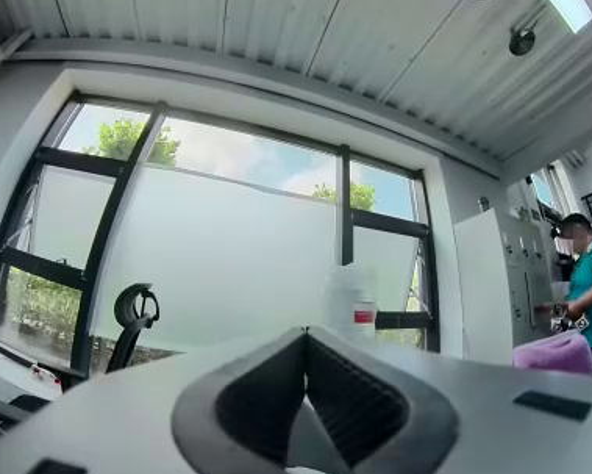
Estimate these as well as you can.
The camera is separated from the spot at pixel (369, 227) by 1.90 m.
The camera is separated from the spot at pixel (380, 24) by 1.19 m.
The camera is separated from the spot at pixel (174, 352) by 1.35 m.
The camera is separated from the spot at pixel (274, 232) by 1.72 m.
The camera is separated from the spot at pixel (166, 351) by 1.34 m.
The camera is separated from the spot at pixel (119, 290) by 1.34 m.
